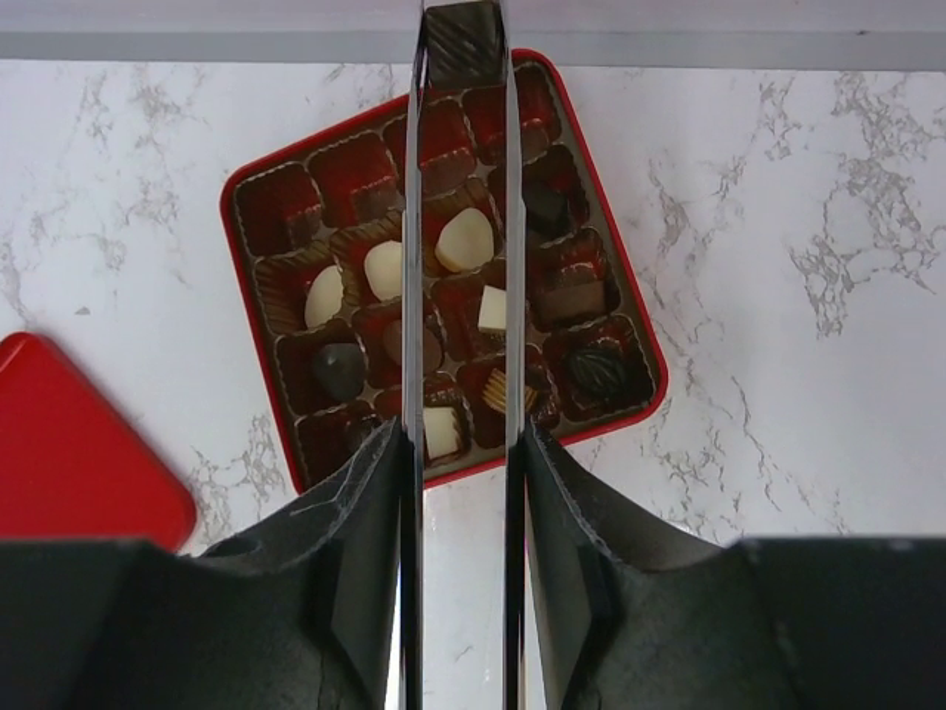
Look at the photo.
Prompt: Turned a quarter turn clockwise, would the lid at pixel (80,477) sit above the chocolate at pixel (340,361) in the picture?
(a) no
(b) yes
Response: b

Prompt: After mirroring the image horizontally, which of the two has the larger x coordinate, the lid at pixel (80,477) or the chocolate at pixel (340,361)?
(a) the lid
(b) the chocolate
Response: a

